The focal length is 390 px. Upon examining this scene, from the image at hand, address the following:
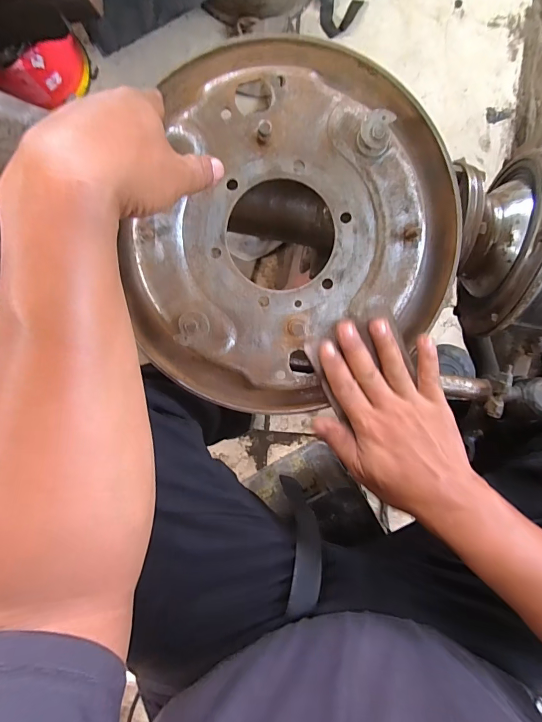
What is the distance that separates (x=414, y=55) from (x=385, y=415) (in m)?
0.68

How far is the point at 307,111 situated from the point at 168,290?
0.19 meters

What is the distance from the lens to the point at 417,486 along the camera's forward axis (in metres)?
0.29

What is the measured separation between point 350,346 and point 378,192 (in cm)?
13.1

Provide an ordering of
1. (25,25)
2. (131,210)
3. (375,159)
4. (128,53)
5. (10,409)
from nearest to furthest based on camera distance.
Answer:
(10,409)
(131,210)
(375,159)
(25,25)
(128,53)

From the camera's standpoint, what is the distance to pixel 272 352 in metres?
0.34

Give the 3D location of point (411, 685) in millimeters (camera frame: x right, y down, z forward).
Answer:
(92, 211, 251)

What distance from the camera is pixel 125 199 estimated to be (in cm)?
19.5

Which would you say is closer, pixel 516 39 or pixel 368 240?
pixel 368 240

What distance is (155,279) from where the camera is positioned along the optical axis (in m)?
0.33

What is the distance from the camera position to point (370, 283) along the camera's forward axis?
33.6cm

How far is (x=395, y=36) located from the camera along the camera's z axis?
65.3cm

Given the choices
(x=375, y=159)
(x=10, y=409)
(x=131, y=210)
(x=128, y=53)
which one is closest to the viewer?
(x=10, y=409)

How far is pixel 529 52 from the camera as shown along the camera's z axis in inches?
26.22

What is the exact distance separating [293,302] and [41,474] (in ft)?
0.74

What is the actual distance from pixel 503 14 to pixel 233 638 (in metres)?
0.98

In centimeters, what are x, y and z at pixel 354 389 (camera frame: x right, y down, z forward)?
(7.1, 2.4, 32.7)

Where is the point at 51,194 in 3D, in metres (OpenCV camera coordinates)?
(-0.094, -0.071, 0.165)

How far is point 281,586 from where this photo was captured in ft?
1.05

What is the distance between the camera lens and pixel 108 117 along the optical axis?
7.48 inches

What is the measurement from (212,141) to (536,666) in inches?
20.21

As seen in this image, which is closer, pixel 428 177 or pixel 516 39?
pixel 428 177
